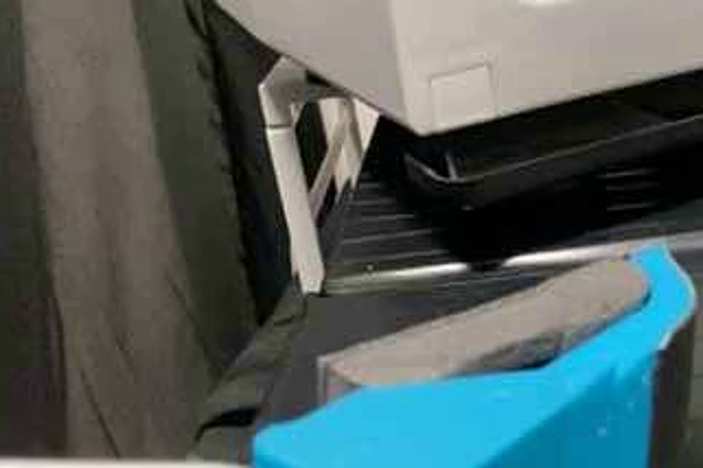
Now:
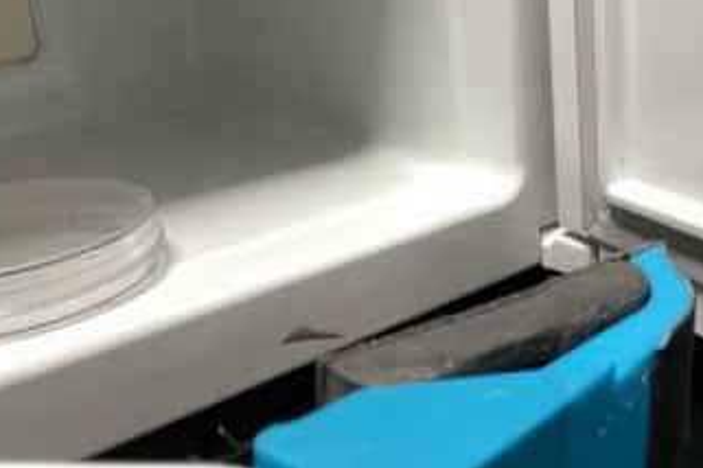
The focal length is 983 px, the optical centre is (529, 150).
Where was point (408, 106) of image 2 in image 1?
out of view
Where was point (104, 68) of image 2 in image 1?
out of view
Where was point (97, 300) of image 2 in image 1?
out of view
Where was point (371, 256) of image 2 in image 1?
out of view
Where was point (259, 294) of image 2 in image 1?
out of view
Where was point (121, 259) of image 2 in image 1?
out of view
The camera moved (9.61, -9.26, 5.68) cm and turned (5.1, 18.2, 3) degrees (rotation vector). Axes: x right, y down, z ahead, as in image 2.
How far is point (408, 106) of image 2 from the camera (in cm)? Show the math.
Match in image 1: out of view, so can't triangulate
Depth ≈ 43.5 cm
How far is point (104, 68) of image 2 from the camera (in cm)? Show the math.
Match in image 1: out of view, so can't triangulate
Depth ≈ 55.5 cm
